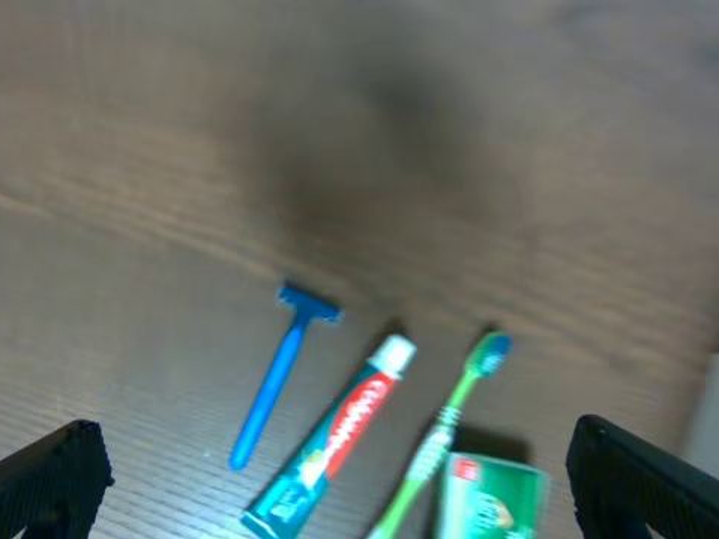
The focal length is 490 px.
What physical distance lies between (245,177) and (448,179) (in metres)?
0.14

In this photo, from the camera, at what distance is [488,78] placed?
364mm

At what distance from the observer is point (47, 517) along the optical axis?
0.249 feet

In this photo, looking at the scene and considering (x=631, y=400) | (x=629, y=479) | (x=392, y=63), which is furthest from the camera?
(x=392, y=63)

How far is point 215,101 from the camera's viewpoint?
33.7 cm

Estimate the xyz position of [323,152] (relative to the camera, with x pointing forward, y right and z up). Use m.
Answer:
(0.339, -0.026, 0.081)

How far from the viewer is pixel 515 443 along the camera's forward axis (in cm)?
31.7

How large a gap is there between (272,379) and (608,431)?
23.4cm

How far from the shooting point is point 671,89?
0.38m

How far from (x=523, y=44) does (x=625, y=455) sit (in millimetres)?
362

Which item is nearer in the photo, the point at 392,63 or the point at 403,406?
the point at 403,406

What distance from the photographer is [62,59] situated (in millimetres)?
330

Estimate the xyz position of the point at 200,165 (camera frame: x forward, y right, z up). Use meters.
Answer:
(0.327, -0.109, 0.071)

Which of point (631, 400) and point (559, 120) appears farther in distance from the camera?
point (559, 120)

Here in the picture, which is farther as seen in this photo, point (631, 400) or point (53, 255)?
point (631, 400)

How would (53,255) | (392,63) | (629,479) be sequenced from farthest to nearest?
(392,63) → (53,255) → (629,479)

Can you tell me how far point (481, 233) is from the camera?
340 mm

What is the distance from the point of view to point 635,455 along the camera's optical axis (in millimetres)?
78

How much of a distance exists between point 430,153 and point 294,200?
101 millimetres

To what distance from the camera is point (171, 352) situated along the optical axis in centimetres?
30.2

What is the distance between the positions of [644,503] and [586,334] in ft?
0.92

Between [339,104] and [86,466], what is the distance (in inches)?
12.03

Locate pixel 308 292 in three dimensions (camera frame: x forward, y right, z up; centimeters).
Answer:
(31.9, -3.4, -1.5)
